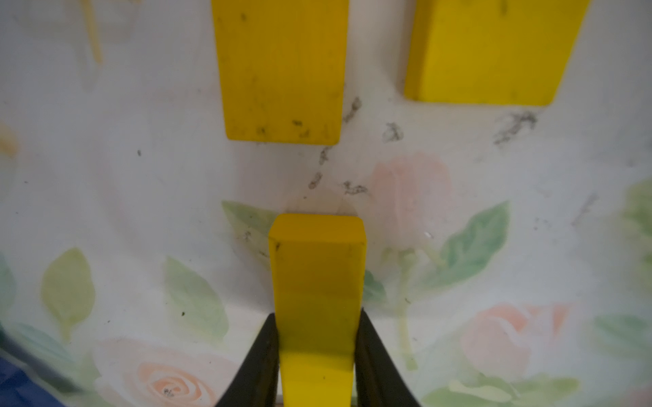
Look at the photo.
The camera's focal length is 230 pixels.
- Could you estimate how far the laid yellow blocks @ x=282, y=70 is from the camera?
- The laid yellow blocks @ x=282, y=70 sits about 5.2 centimeters away.
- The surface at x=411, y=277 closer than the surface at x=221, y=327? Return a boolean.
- True
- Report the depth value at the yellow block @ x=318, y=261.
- Around 7.0 centimeters.
